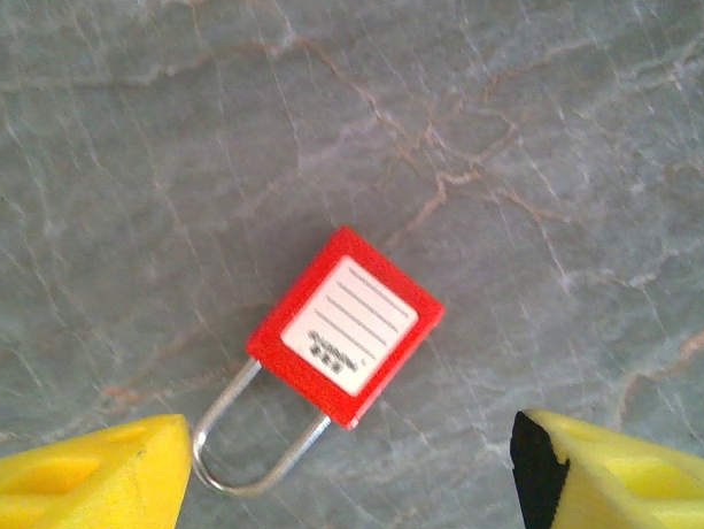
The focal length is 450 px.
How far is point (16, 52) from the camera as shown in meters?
0.135

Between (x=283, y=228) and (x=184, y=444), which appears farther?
(x=283, y=228)

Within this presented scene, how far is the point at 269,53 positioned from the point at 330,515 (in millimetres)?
151

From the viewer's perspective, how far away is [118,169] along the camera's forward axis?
0.454 feet

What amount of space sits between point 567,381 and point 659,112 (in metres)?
0.096

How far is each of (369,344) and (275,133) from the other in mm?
72

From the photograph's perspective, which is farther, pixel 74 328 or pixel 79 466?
pixel 74 328

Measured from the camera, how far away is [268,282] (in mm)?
144

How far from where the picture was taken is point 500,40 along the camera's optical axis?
14.8cm

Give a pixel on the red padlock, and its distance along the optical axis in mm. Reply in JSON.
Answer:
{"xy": [347, 324], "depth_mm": 125}

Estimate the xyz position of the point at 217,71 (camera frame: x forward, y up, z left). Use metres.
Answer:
(0.140, 0.060, 0.042)

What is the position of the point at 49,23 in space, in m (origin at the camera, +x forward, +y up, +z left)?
(0.135, 0.073, 0.092)

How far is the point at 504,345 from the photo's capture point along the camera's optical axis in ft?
0.497

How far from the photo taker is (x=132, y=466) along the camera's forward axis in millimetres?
71

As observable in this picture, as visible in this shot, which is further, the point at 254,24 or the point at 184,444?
the point at 254,24

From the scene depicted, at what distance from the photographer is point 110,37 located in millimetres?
137

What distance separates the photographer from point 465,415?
0.496 feet

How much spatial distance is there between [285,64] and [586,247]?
11.6 centimetres

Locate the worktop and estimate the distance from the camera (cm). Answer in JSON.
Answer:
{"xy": [556, 163], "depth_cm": 15.1}
